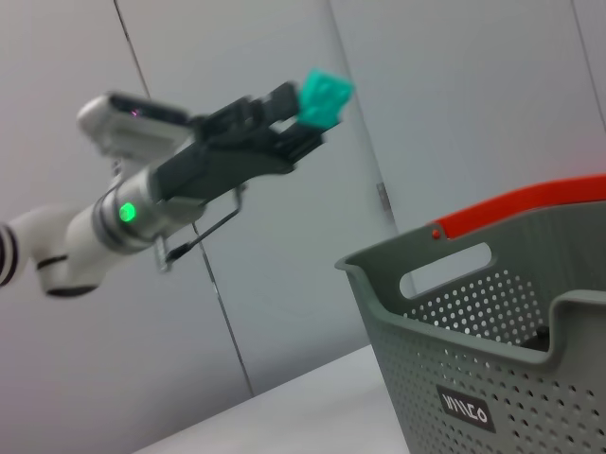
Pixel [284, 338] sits 900 millimeters from the camera.
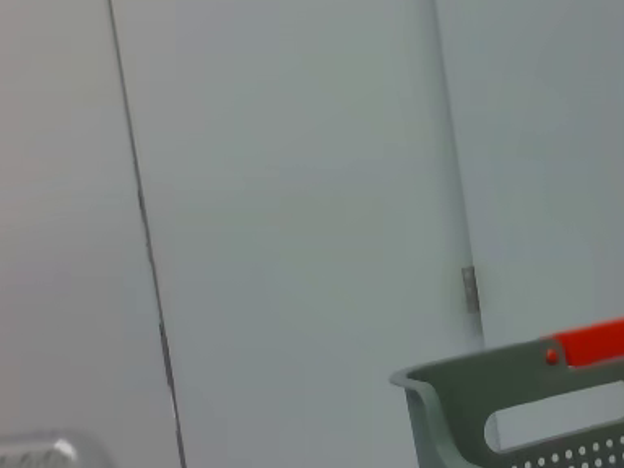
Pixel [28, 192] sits 891 millimeters from the camera.
